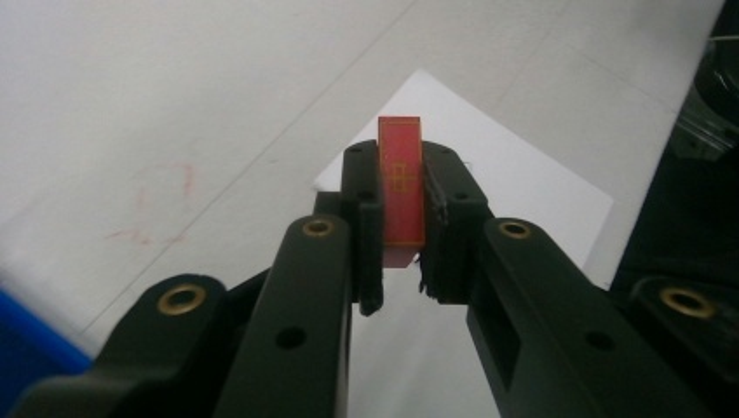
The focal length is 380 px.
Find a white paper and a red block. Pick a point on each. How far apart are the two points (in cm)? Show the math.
White paper: at (534, 190), depth ≈ 22.6 cm
Red block: at (398, 134), depth ≈ 10.7 cm
Gap across the image ≈ 9.1 cm
Depth gap = 22.6 − 10.7 = 11.9 cm
Distance = √(gap across the image² + depth gap²) = √(9.1² + 11.9²) = 15.0 cm
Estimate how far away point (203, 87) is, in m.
0.226
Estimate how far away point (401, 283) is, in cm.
19.5
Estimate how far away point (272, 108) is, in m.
0.226
